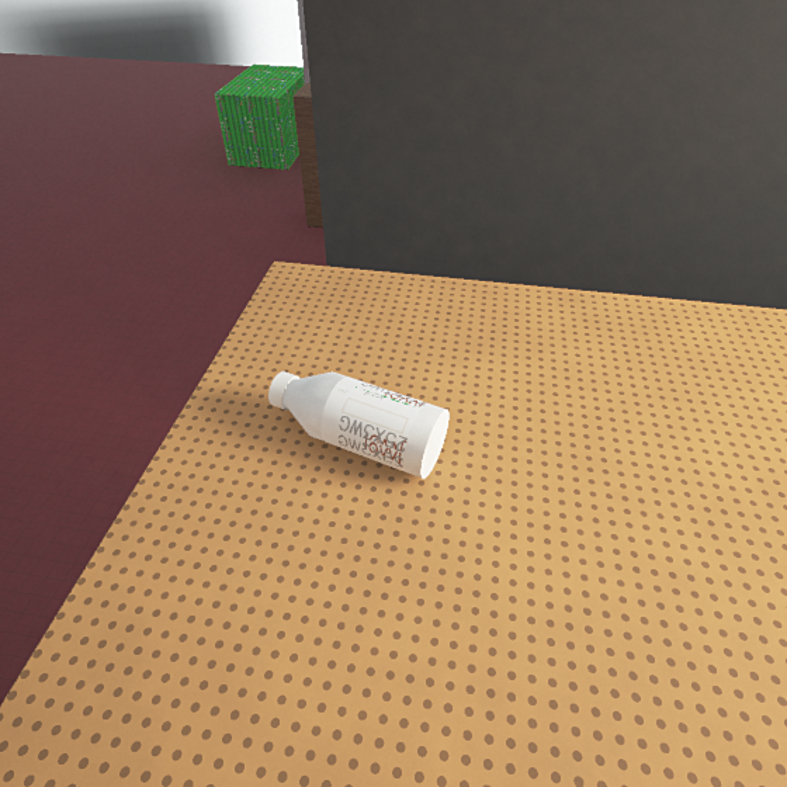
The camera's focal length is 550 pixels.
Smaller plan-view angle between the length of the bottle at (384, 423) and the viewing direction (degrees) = 65
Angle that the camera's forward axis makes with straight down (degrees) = 46
